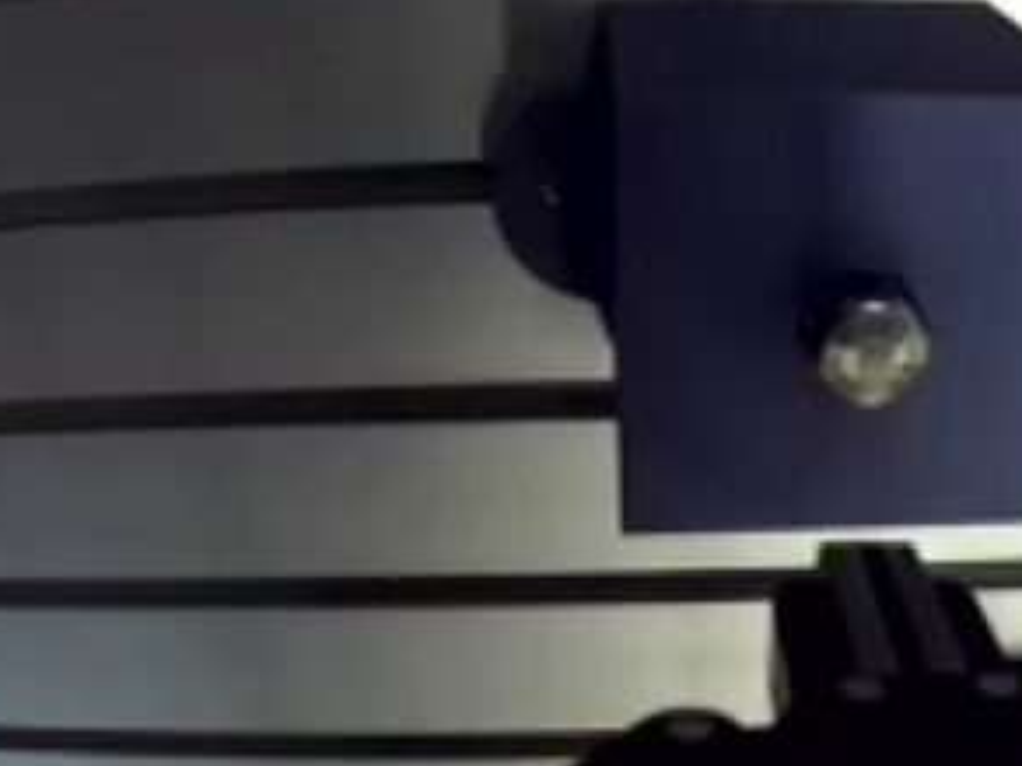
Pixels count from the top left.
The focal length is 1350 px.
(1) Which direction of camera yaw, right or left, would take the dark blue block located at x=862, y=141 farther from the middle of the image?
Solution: Left
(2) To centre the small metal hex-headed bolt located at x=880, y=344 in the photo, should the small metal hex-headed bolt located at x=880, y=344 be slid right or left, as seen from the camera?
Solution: Left
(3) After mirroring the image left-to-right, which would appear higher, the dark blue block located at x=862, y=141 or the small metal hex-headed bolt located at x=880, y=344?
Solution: The dark blue block
